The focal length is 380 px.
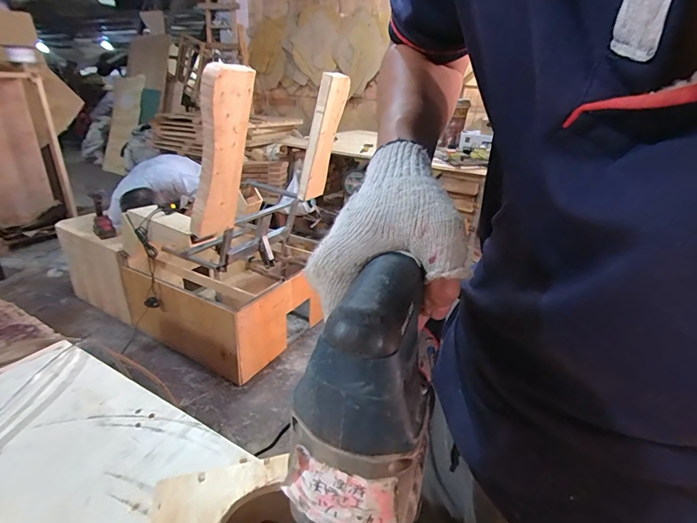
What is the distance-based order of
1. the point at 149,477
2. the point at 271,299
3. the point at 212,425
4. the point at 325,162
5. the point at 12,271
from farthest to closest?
1. the point at 12,271
2. the point at 325,162
3. the point at 271,299
4. the point at 212,425
5. the point at 149,477

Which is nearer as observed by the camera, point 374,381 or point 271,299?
point 374,381

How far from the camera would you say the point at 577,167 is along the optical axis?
0.185 m

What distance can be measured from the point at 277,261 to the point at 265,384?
0.627 meters

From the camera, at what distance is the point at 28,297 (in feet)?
6.556

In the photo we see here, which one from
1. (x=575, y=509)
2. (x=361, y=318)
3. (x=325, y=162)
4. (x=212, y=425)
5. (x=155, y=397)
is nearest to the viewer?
(x=361, y=318)

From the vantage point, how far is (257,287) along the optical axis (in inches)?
73.26

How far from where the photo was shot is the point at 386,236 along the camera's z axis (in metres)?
0.207

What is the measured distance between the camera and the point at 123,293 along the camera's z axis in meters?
1.781

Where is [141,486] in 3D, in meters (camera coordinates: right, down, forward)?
(-0.206, 0.224, 0.373)

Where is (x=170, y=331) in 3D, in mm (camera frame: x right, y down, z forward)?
(-784, 305, 1645)

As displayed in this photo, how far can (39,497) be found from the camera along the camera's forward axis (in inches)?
14.10

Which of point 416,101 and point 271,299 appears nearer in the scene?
point 416,101

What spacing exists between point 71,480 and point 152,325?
137.9 cm

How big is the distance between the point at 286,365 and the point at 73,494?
1.280m

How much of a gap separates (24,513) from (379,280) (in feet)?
1.379

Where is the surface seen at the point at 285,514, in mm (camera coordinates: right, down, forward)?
(-57, 228, 339)

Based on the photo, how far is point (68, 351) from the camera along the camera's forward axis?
20.78 inches

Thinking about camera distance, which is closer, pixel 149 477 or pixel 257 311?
pixel 149 477

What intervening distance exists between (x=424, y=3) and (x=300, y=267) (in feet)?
4.947

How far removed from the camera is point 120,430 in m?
0.427

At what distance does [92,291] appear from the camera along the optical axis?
1.762 meters

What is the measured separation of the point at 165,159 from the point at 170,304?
864mm
